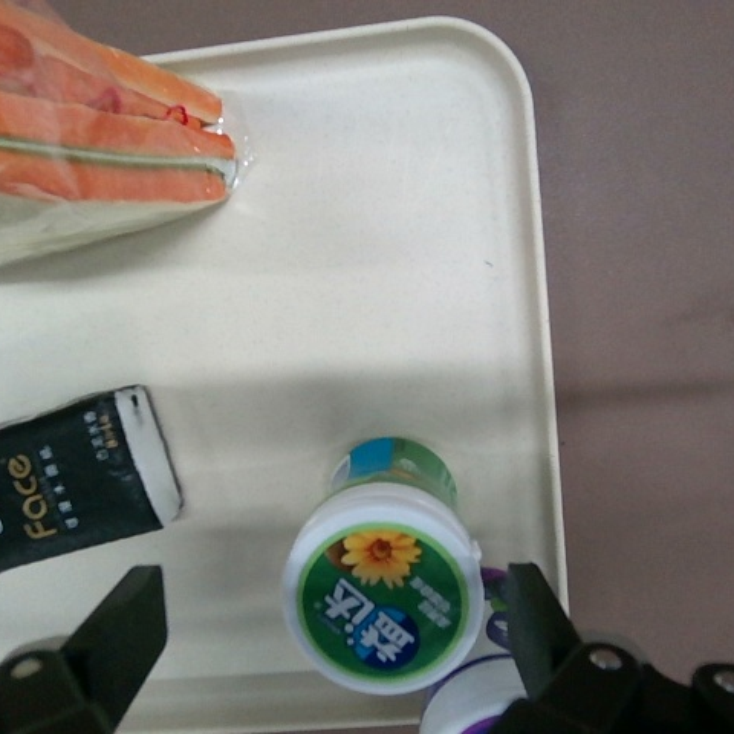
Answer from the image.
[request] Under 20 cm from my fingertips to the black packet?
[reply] yes
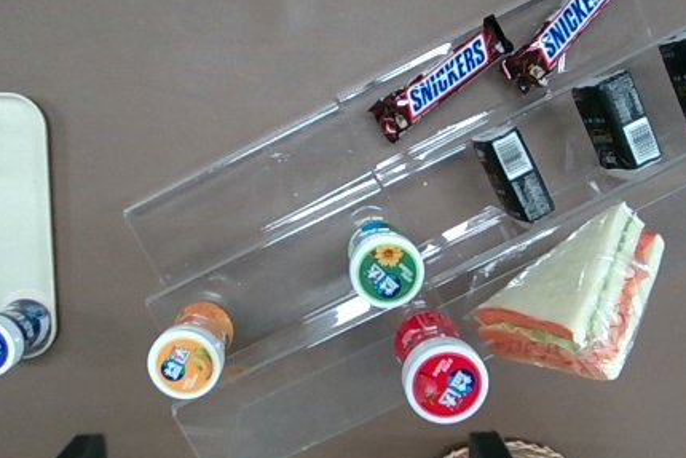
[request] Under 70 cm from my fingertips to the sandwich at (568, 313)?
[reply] yes
